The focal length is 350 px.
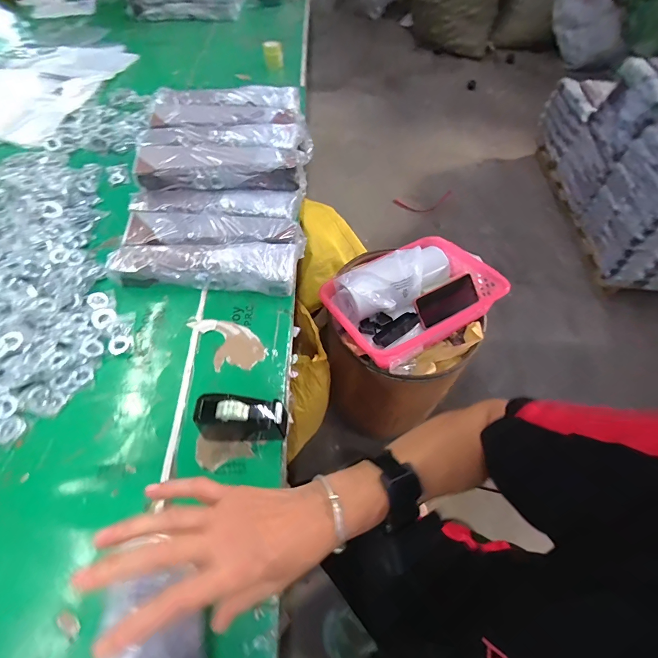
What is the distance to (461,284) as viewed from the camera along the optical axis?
81.7cm

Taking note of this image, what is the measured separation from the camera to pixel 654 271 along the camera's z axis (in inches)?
44.29

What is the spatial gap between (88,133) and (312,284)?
0.63 metres

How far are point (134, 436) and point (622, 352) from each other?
1659 mm

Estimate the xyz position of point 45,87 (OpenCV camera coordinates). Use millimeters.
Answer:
(-693, -592, 867)

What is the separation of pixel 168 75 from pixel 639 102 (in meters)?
1.40

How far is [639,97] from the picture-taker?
43.79 inches

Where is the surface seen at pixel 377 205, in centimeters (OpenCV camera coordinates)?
(28.2, -72.1, 207.5)

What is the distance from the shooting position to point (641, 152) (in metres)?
1.06

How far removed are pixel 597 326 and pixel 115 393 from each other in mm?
1511

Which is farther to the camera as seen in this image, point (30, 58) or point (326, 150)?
point (326, 150)

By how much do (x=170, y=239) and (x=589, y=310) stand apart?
4.483 ft

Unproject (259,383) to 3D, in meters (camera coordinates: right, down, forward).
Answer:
(-0.104, 0.082, 0.531)

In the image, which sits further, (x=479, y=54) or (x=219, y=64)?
(x=479, y=54)

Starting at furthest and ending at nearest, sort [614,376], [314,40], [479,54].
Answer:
[314,40]
[479,54]
[614,376]

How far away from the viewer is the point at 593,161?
1271mm

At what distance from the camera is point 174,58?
39.11 inches

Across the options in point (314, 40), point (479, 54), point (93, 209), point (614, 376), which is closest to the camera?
point (93, 209)

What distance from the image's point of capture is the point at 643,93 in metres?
1.10

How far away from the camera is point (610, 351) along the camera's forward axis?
1363mm

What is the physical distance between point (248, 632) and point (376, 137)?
2.06m

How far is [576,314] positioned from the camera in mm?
1245

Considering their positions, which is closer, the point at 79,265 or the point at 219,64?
the point at 79,265
